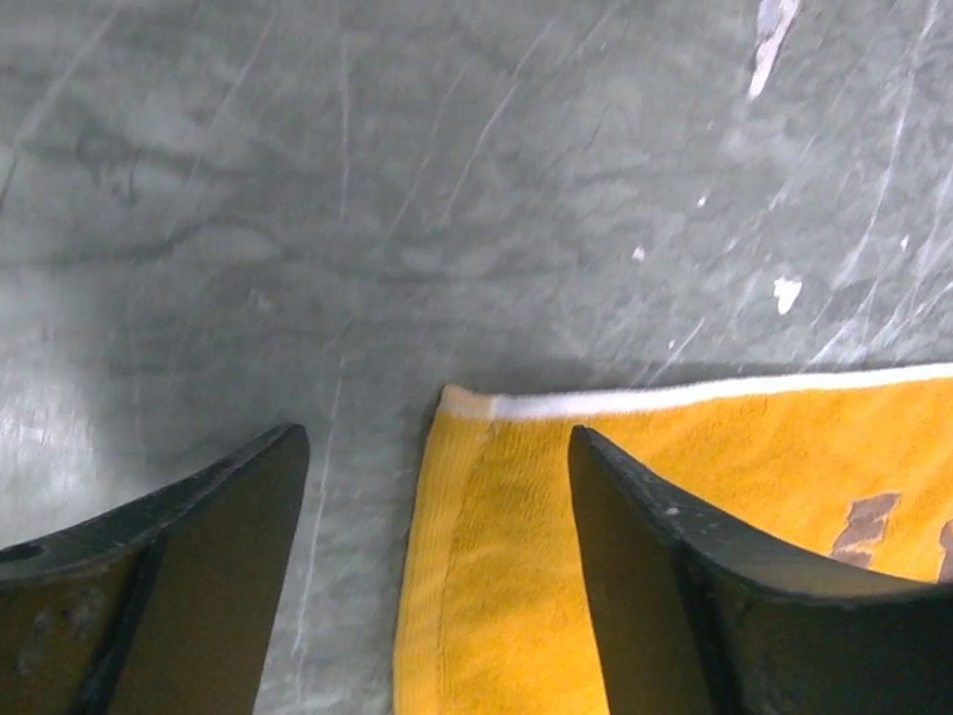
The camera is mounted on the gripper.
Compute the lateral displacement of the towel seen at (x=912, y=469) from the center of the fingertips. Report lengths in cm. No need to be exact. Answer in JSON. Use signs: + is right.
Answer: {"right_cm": 20}
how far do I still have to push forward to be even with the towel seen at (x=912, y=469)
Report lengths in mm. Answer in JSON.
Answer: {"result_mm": 60}
